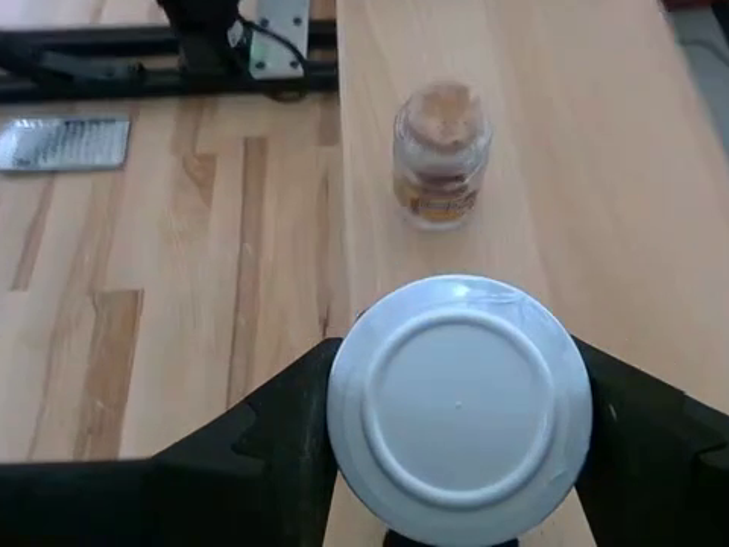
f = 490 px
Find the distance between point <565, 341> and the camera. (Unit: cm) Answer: roughly 8.3cm
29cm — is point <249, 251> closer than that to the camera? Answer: no
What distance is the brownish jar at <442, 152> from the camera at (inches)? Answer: roughly 7.3in
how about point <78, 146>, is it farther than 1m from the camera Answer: no
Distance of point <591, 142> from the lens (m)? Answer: roughly 0.247m
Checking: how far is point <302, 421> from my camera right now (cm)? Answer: roughly 7.1cm
